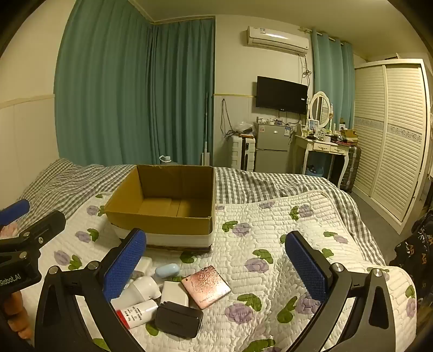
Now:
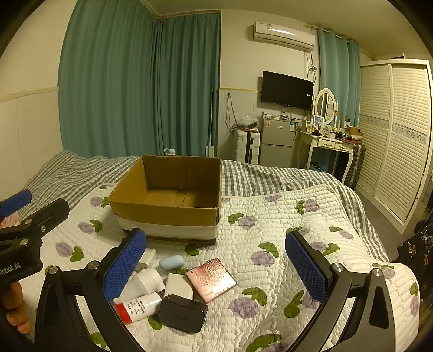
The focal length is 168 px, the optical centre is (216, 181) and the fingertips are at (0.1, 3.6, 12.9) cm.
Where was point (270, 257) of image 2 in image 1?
[264, 264]
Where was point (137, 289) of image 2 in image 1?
[134, 296]
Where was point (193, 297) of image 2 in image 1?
[188, 304]
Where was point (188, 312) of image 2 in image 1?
[184, 318]
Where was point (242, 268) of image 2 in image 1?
[236, 274]
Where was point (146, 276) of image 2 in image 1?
[142, 283]
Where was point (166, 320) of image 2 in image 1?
[162, 326]
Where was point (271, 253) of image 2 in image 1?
[265, 260]
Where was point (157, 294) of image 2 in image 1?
[153, 301]
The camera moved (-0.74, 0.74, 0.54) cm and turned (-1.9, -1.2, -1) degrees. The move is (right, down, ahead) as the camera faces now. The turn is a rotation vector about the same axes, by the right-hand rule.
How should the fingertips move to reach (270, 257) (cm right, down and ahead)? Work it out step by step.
In image 1: (264, 264)
Lens distortion: too large to triangulate
Depth ≈ 30.3 cm
Right of the camera ≈ 11.1 cm
Down from the camera ≈ 15.4 cm
Offset = (right, down, depth) - fingertips = (11.1, 15.4, 30.3) - (0.1, 3.6, 12.9) = (11.0, 11.8, 17.4) cm
If I closed now, would that point be between the fingertips? no
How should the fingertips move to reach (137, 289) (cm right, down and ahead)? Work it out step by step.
In image 1: (134, 296)
Lens distortion: too large to triangulate
Depth ≈ 21.0 cm
Right of the camera ≈ -12.9 cm
Down from the camera ≈ 17.6 cm
Offset = (right, down, depth) - fingertips = (-12.9, 17.6, 21.0) - (0.1, 3.6, 12.9) = (-13.0, 14.0, 8.1) cm
If I closed now, would that point be between the fingertips? no
